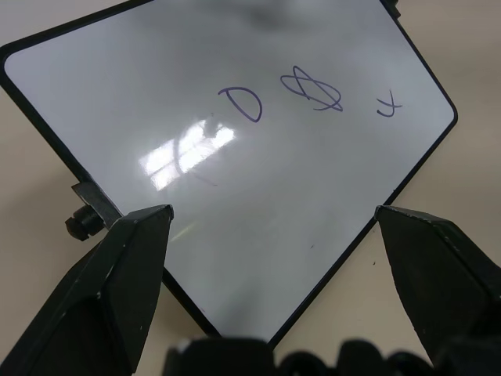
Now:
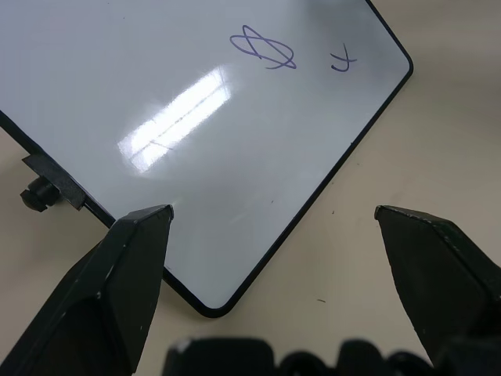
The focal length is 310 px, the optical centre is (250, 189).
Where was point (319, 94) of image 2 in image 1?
[364, 138]
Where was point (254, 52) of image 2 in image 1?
[302, 93]
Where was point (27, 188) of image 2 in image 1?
[72, 216]
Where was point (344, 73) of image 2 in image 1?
[389, 118]
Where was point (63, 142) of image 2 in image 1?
[112, 172]
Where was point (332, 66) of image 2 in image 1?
[377, 111]
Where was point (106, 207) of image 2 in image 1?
hidden
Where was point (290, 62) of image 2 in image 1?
[336, 104]
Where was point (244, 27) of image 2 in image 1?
[295, 67]
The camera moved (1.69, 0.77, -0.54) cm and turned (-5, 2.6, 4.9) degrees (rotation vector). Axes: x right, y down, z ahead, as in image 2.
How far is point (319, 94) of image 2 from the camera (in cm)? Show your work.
Same point in image 1: (364, 138)
Lens distortion: small
Corrected for the turn = (364, 138) rotated by (5, -2.6, -4.9) degrees = (344, 102)
Disparity in x = 344 - 319 = 25 px
Pixels from centre = 344 - 250 = 94 px
Depth = (focal length * move right - pixels from centre * move ahead) / disparity = (310 * 1.69 - 94 * (-0.54)) / 25 = (523.9 - (-50.76)) / 25 = 574.66 / 25 = 23.0 cm
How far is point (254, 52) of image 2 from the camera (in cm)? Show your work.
Same point in image 1: (302, 93)
Lens distortion: small
Corrected for the turn = (302, 93) rotated by (5, -2.6, -4.9) degrees = (279, 60)
Disparity in x = 279 - 254 = 25 px
Pixels from centre = 279 - 250 = 29 px
Depth = (focal length * move right - pixels from centre * move ahead) / disparity = (310 * 1.69 - 29 * (-0.54)) / 25 = (523.9 - (-15.66)) / 25 = 539.56 / 25 = 21.6 cm
